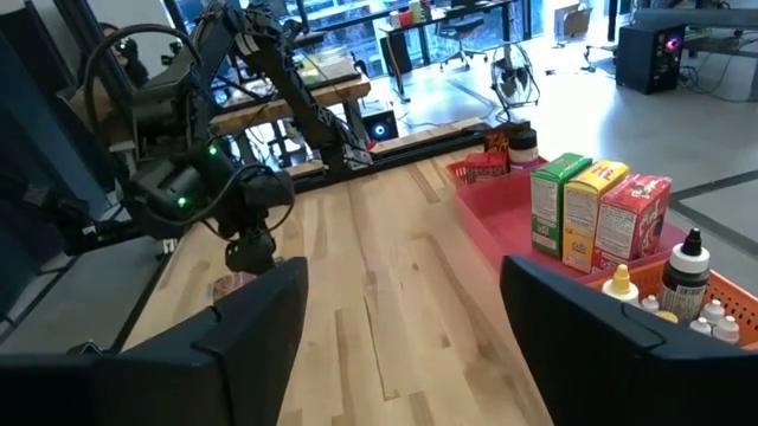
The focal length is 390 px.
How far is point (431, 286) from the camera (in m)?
0.531
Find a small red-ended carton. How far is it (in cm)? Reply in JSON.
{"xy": [635, 202], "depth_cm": 39.0}
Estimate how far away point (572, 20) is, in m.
4.797
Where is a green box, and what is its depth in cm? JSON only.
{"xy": [564, 167], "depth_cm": 47.8}
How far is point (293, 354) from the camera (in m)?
0.095
